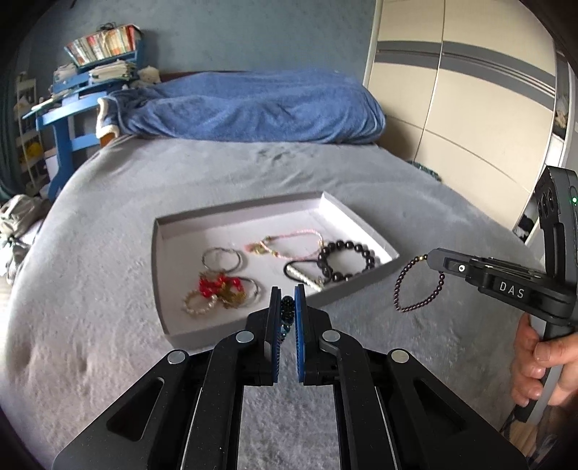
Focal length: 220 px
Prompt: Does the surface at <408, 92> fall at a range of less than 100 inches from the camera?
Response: Yes.

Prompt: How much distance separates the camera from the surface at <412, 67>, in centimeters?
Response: Around 113.6 centimeters.

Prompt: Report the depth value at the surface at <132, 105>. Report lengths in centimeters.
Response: Around 68.4 centimeters.

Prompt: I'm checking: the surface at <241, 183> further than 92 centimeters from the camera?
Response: No.

